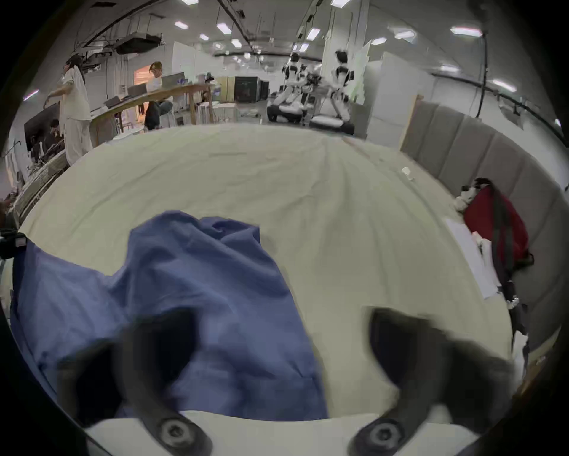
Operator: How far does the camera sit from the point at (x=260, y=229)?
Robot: 20.7 centimetres
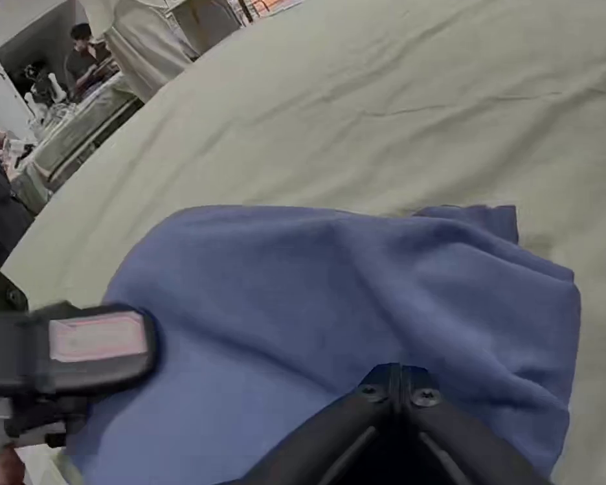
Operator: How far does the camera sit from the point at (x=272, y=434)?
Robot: 12.1 centimetres
